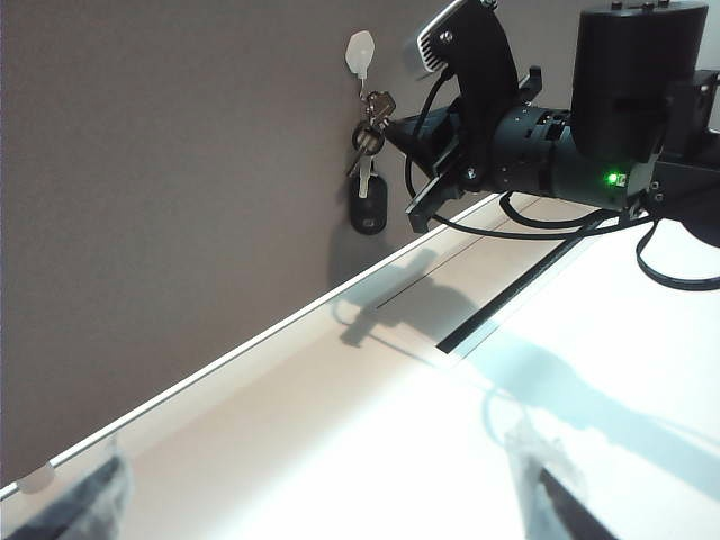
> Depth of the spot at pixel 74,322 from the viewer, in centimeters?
~32.8 cm.
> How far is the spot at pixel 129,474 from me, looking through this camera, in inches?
~15.0 in.
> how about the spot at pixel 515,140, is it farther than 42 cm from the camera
Nope.
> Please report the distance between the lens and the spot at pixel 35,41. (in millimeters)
~242 mm.
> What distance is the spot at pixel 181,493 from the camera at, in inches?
~14.6 in.
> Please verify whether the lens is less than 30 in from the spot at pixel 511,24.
Yep.
